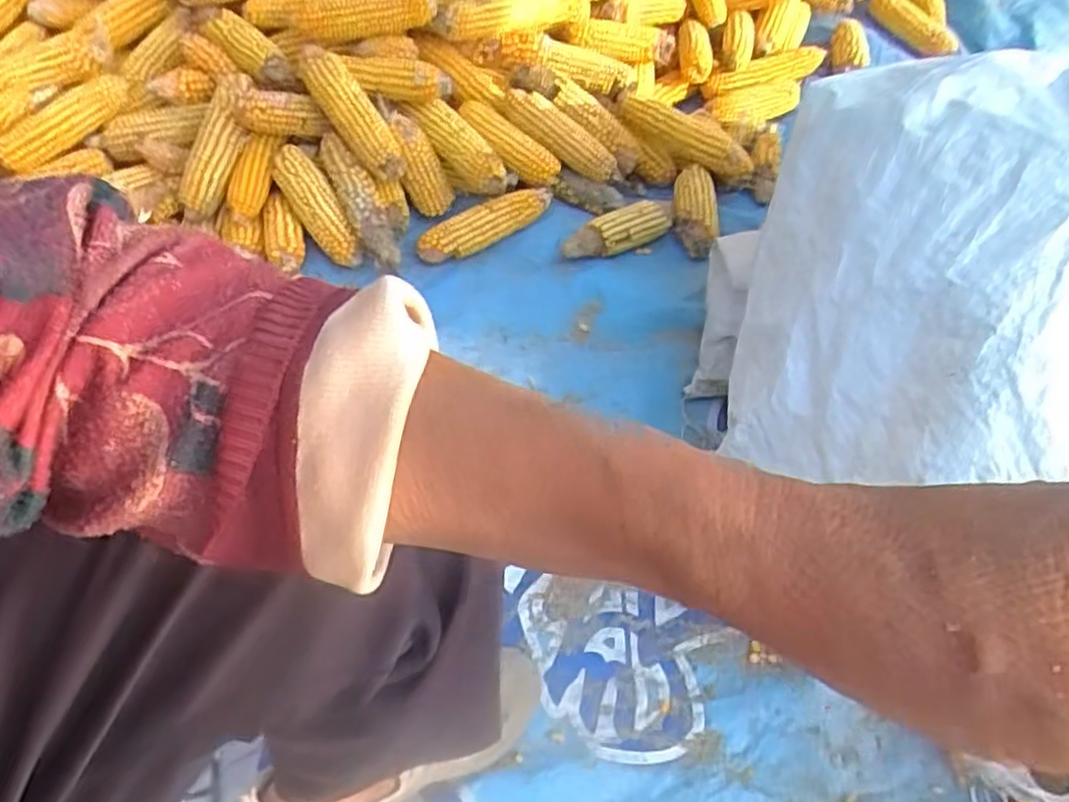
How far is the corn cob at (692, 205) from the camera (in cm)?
89.1
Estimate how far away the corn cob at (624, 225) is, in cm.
87.3
